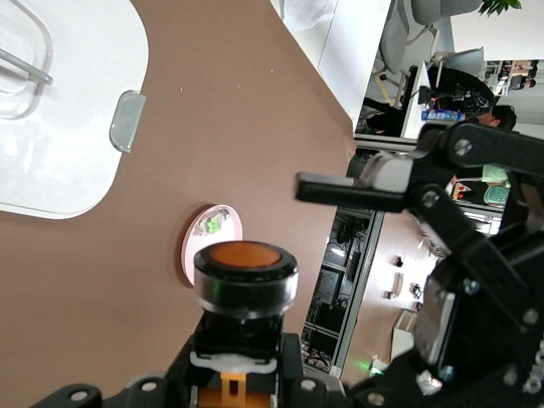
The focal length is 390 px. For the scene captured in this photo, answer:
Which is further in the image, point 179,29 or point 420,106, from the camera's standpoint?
point 420,106

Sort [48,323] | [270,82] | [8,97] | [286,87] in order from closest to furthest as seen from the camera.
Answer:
[8,97]
[48,323]
[270,82]
[286,87]

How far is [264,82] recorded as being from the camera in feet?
2.864

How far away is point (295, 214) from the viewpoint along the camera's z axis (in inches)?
44.11

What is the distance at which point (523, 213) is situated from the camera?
15.2 centimetres

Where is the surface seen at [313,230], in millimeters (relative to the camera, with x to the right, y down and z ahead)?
(131, 86, 1248)

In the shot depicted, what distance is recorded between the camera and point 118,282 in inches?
24.48

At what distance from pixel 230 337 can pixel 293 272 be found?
0.093 feet

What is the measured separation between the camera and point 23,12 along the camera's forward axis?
1.037ft

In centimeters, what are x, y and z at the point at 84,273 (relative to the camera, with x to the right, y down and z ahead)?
(-27.7, 10.4, 56.6)

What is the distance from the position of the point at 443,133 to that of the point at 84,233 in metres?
0.538

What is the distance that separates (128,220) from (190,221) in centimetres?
14.6

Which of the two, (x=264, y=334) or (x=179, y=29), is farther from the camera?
(x=179, y=29)

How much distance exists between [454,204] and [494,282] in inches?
1.15

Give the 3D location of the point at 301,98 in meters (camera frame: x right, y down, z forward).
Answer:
(0.075, -0.272, 1.025)

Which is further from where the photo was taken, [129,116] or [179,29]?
[179,29]

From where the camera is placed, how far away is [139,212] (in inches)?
24.94

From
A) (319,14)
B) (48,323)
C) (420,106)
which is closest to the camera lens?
(48,323)

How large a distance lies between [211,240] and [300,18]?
1.882ft

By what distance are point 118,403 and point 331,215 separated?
1276 mm

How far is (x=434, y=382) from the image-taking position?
14.4 centimetres

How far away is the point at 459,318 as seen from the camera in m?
0.136

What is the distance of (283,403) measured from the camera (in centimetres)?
11.7
